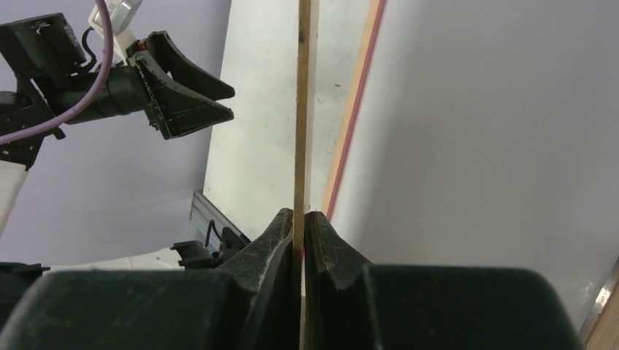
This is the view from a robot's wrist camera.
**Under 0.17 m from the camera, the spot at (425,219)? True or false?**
false

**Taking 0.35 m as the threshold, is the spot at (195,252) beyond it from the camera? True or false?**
true

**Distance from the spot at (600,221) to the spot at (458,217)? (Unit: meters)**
0.118 m

